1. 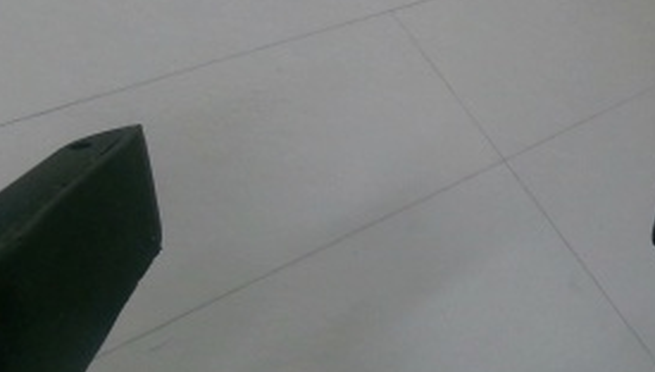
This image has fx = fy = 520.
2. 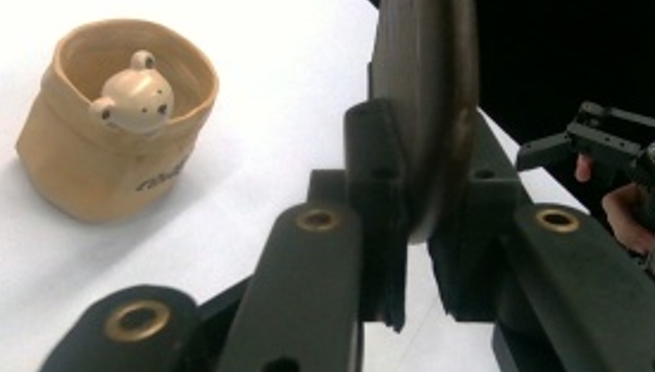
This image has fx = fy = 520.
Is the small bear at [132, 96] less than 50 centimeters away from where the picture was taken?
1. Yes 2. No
1

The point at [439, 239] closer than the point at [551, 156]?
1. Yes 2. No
1

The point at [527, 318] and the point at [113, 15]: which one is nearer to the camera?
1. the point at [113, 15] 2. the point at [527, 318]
2

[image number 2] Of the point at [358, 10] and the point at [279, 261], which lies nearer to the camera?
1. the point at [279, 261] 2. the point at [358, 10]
1

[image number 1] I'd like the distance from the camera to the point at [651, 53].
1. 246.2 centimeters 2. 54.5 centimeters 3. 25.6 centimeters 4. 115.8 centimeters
3

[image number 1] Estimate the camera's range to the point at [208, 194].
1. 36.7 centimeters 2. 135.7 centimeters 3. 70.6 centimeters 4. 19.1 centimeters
4

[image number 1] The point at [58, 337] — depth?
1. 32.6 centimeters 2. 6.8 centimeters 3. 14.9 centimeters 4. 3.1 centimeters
2

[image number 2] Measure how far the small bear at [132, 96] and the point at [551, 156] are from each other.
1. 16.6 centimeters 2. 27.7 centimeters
2

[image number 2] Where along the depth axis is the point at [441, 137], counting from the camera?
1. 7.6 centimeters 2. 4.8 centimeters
1

